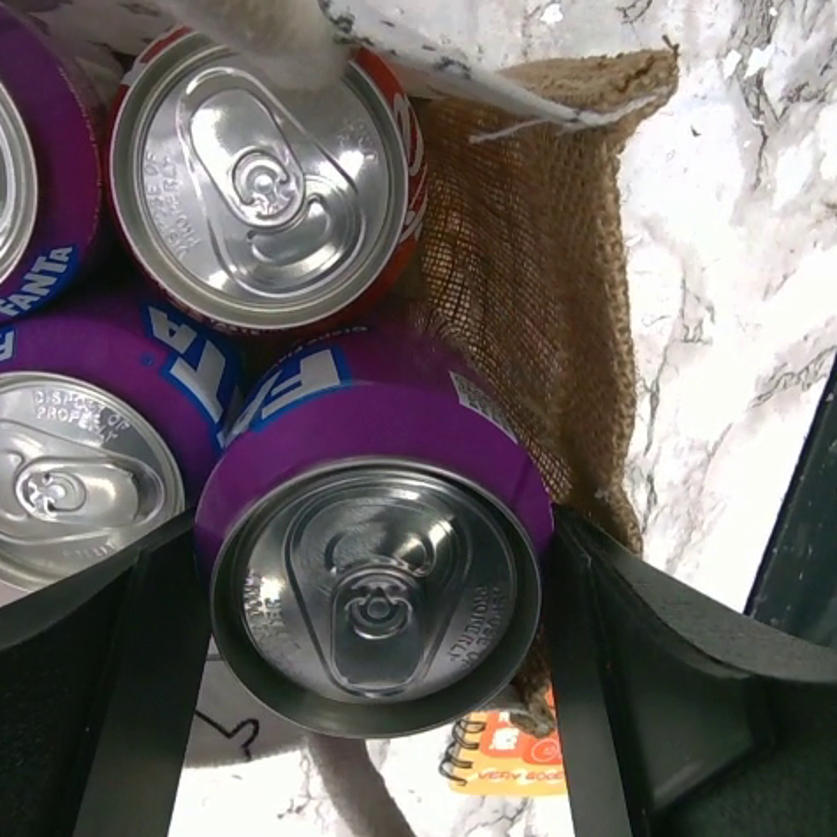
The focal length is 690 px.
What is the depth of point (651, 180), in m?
0.252
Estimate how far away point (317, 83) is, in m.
0.115
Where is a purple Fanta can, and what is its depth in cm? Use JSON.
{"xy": [74, 431], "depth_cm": 13.9}
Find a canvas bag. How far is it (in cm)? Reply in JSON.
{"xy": [519, 276], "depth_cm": 14.1}
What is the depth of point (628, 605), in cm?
8.8
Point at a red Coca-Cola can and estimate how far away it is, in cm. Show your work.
Location: (269, 206)
Edges: (109, 169), (425, 206)
Span in pixels = √((425 − 109)² + (206 − 169)²) = 318 px
Actual span ≈ 6.0 cm
Distance from the camera = focal length × actual span / span in pixels = 690 × 6.0 / 318 = 13.0 cm
